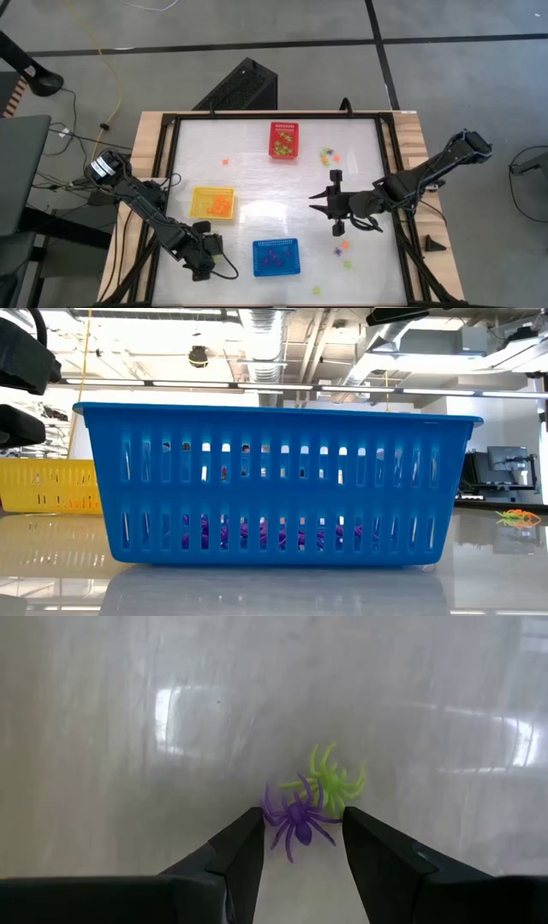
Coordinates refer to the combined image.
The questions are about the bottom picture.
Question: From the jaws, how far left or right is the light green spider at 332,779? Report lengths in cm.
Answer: 1.1 to the right

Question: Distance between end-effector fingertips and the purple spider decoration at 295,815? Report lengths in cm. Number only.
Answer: 0.7

